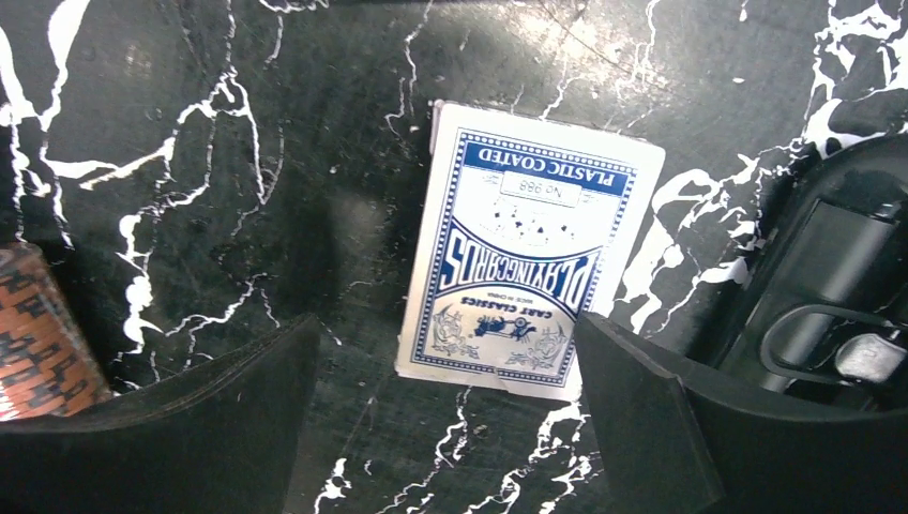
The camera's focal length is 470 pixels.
**Question:** Along the approach vector, what's the offset from the TCP to the blue-white card deck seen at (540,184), in cm?
**Answer:** 2.0cm

**Question:** Which way must you shift to be aligned with the blue-white card deck: left or right?
[A] right
[B] left
**Answer:** A

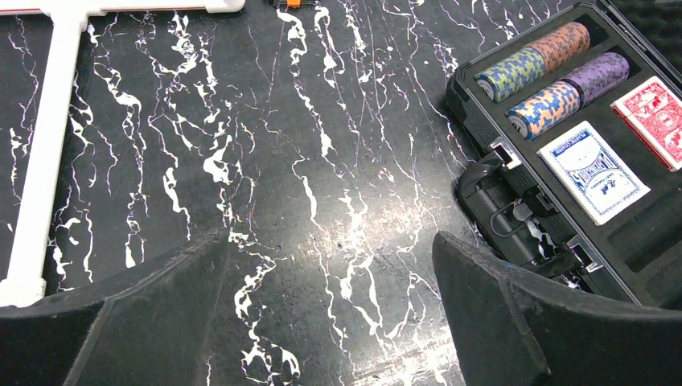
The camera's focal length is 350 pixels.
**Question:** Along the approach vector, what's the offset from the TCP to the black case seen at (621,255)?
[A] 1.4cm
[B] 4.9cm
[C] 2.6cm
[D] 9.2cm
**Answer:** D

**Question:** Which way must you shift to be aligned with the black case: left or right?
[A] right
[B] left
**Answer:** A

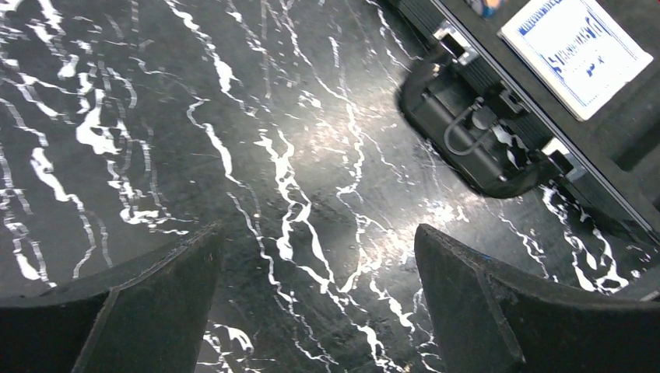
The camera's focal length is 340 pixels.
**Question:** Along the approach vector, what's the offset from the TCP to the black case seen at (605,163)?
[A] 9.2cm
[B] 13.4cm
[C] 6.3cm
**Answer:** A

**Question:** Which way must you shift to be aligned with the black case: left or right?
[A] right
[B] left
**Answer:** A

